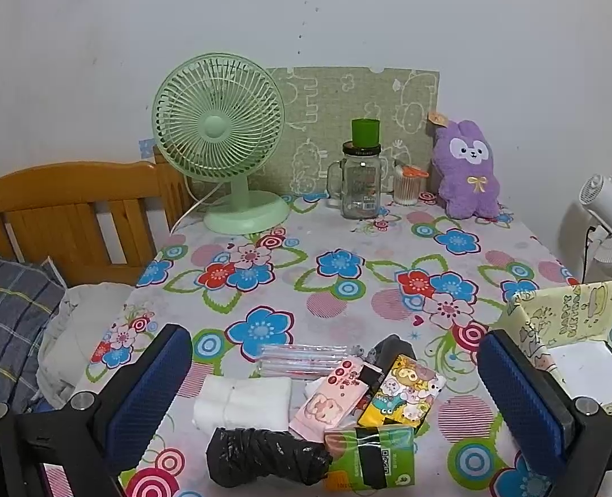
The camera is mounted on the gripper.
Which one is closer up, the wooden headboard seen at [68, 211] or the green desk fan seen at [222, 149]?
green desk fan
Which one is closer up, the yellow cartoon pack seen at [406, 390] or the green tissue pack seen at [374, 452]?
green tissue pack
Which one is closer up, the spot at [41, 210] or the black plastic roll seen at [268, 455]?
black plastic roll seen at [268, 455]
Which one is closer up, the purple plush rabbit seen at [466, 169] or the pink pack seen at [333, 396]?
pink pack
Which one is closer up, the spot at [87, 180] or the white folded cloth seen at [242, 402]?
white folded cloth seen at [242, 402]
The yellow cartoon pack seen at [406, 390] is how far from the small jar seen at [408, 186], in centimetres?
49.8
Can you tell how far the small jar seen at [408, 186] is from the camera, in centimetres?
69.0
